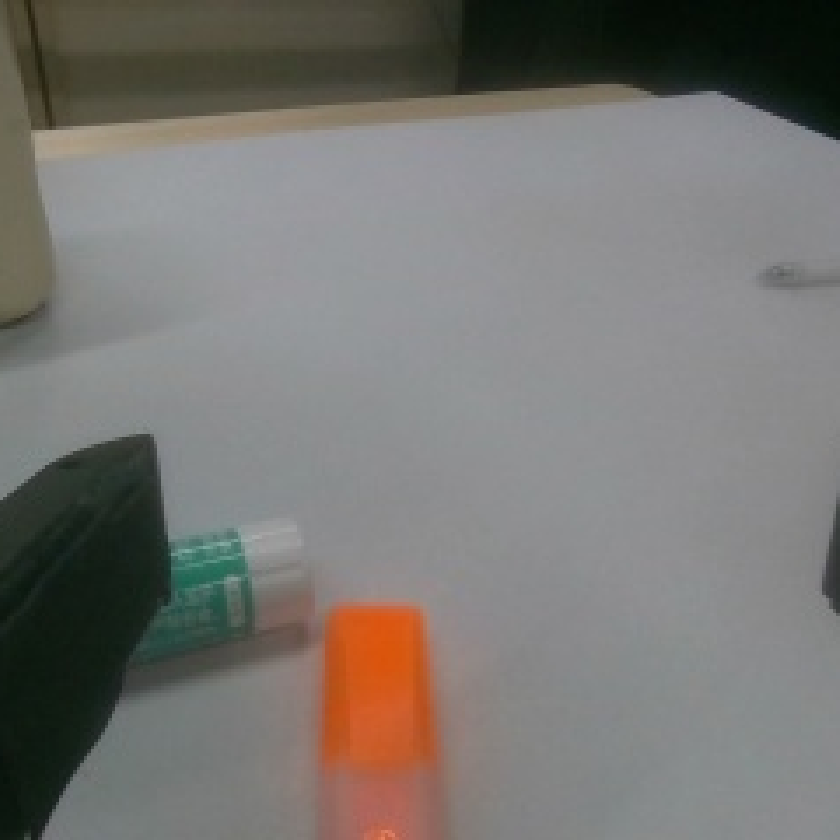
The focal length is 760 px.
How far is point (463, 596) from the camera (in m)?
0.204
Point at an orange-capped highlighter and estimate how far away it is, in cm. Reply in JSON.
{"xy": [379, 743], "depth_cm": 15.4}
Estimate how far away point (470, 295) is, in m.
0.331
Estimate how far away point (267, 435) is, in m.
0.244
